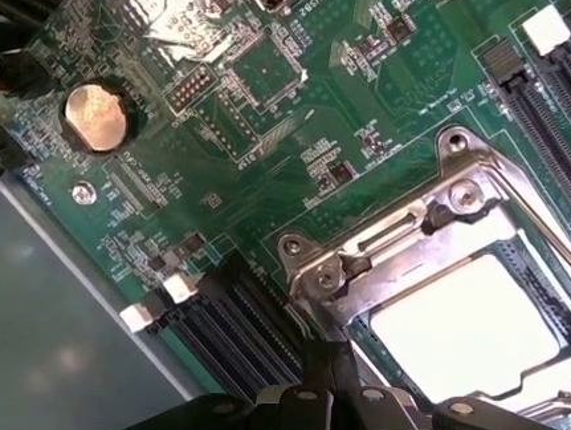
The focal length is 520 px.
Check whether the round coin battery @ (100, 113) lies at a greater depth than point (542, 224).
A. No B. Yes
B
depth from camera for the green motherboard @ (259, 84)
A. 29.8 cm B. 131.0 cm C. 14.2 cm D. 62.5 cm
C
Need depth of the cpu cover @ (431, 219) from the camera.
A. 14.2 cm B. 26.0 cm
A
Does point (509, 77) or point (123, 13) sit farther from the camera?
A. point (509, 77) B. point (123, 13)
B
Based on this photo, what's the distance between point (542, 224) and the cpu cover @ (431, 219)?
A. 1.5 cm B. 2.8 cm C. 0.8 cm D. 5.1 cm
B
